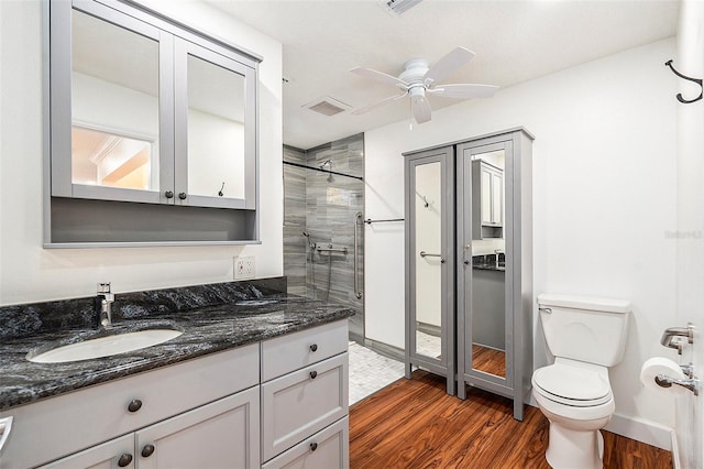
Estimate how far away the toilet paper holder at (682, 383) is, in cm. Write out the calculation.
Endpoints: (654, 378), (698, 388)
Real span ≈ 13.5 cm
Span in the image = sqrt((698 - 654)^2 + (388 - 378)^2) = 45 px
Focal length ≈ 320 px
Distance = focal length * real span / span in the image = 320 * 13.5 / 45 = 96.0 cm
